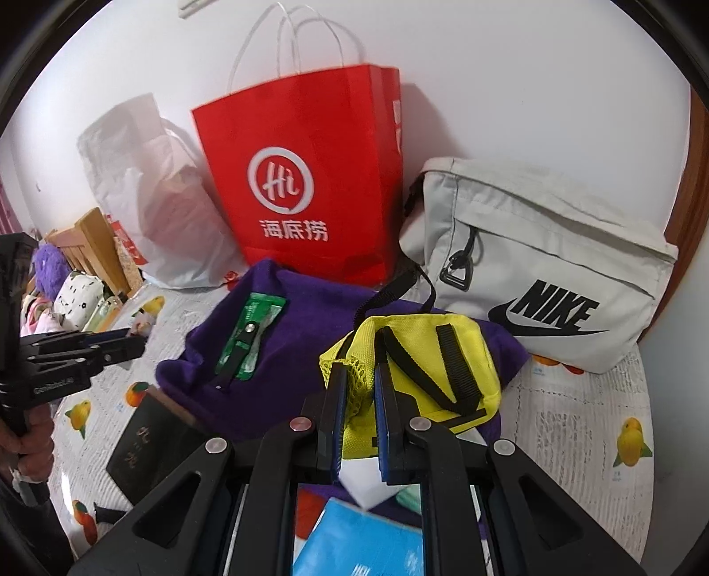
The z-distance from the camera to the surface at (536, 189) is 200 mm.
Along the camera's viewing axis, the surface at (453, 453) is 63 mm out.
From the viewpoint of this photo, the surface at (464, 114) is 265 mm away.
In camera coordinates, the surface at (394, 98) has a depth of 242 mm.
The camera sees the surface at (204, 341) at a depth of 291 mm.
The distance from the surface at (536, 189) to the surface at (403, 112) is 195 mm.
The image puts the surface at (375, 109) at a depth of 204 mm.
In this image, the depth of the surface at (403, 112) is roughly 285 mm.
